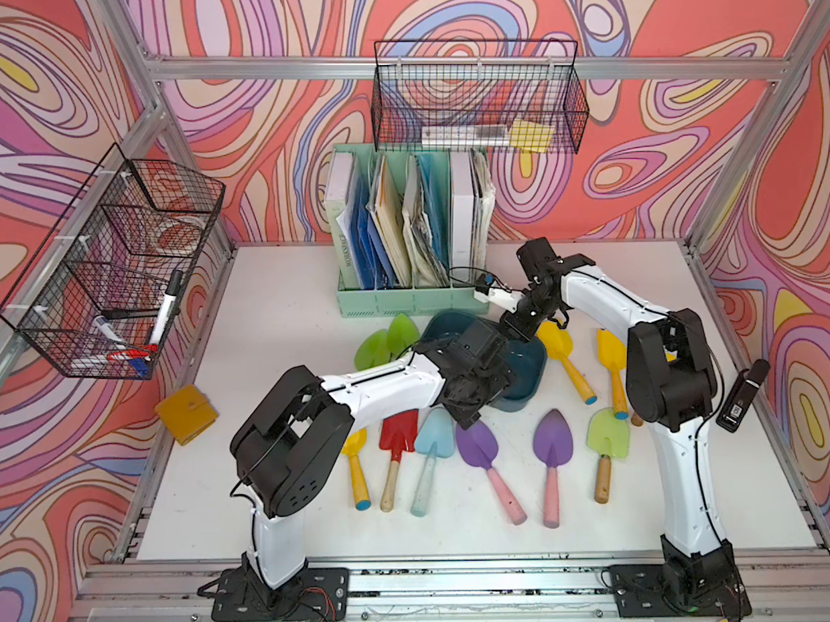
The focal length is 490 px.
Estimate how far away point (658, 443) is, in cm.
63.6
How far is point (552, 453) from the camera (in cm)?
89.2
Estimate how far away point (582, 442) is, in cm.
90.6
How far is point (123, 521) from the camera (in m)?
0.87
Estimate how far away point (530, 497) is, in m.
0.84
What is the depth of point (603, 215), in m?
1.21
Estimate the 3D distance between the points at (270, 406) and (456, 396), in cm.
26.2
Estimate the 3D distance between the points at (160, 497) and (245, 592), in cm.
23.9
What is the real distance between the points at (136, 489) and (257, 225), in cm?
63.0
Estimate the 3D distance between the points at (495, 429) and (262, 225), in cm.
75.6
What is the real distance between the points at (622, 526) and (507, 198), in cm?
72.3
